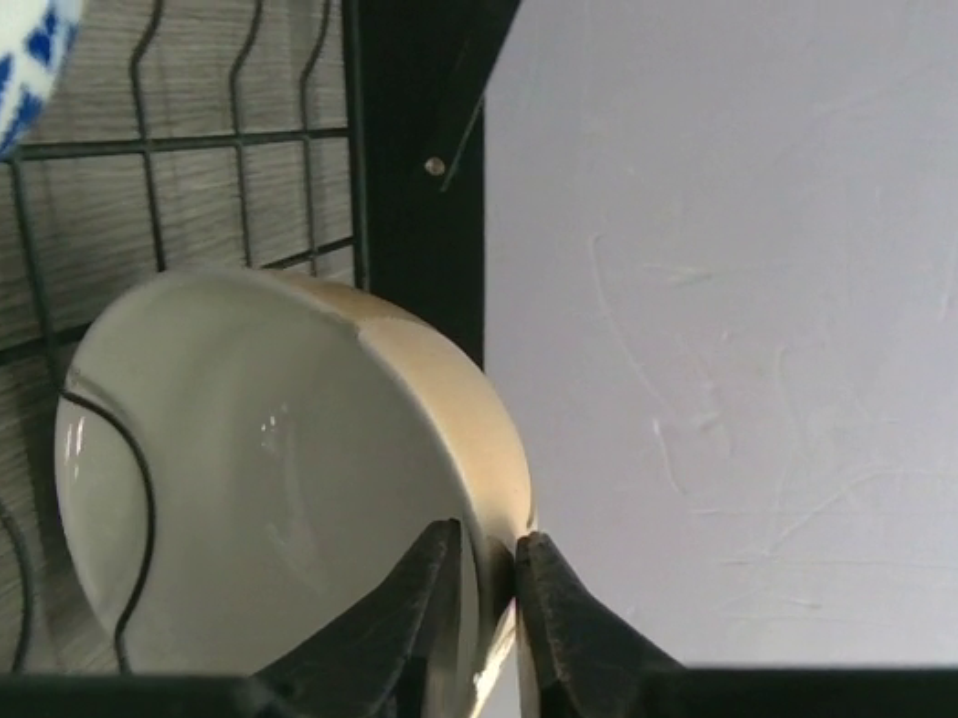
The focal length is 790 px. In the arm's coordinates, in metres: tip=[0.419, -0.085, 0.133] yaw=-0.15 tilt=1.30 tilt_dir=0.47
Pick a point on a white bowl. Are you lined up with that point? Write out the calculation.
White bowl: at (319, 424)
Going straight down, the gripper lands at: (85, 491)
Error right in the picture ~ 0.021 m
Error up in the picture ~ 0.014 m
Picture right, in the arm's axes = (cos(yaw), sin(yaw)) = (cos(-0.15), sin(-0.15)) = (0.989, -0.149)
Picture up, in the arm's axes = (-sin(yaw), cos(yaw)) = (0.149, 0.989)
Move = error right * picture right + error up * picture up = 0.021 * (0.989, -0.149) + 0.014 * (0.149, 0.989) = (0.023, 0.011) m
Goal = tip + move = (0.419, -0.085) + (0.023, 0.011) = (0.442, -0.074) m
Distance to move = sqrt(0.023**2 + 0.011**2) = 0.025 m
Lined up (within 0.02 m)? 0.025 >= 0.02, so no
